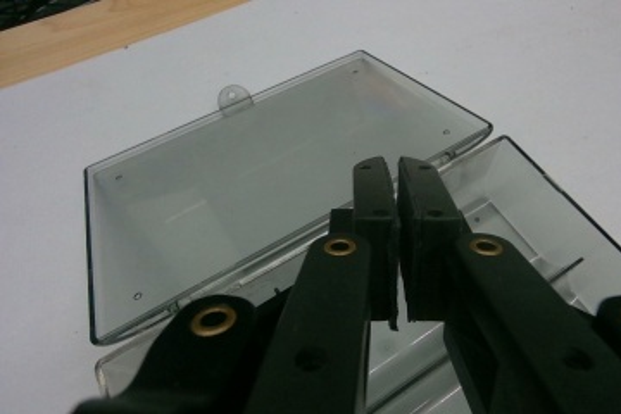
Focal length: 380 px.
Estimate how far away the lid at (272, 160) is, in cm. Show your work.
Actual size: about 21.4 cm
Opposite edges: (90, 263), (414, 82)
Size in the image = sqrt((414 - 90)^2 + (263 - 82)^2) = 371 px
Distance = focal length * actual size / size in the image = 380 * 21.4 / 371 = 21.9 cm
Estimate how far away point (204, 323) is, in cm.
6.3
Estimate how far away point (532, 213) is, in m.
0.178
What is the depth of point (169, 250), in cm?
19.1
